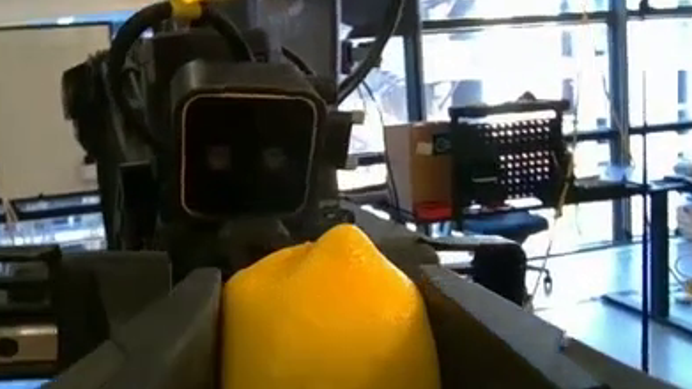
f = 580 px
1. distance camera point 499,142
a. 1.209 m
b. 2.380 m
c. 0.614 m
b. 2.380 m
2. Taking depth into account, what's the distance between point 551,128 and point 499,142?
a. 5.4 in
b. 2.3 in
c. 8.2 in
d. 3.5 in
c. 8.2 in
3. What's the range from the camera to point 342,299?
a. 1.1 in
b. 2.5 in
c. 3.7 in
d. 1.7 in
c. 3.7 in
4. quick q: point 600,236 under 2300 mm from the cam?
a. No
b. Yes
a. No
